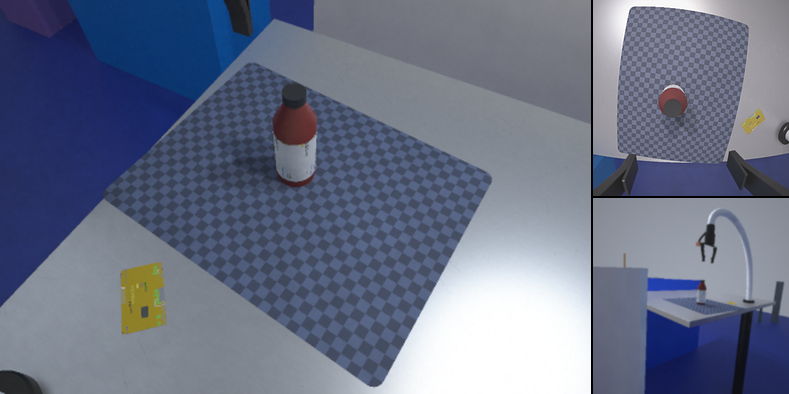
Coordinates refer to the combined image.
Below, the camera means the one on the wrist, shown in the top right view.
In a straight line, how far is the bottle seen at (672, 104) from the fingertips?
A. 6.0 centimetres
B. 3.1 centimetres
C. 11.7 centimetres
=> C
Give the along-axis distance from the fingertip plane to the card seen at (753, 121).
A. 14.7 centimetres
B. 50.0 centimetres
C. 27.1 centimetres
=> C
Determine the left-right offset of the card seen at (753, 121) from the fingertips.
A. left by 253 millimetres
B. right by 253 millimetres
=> B
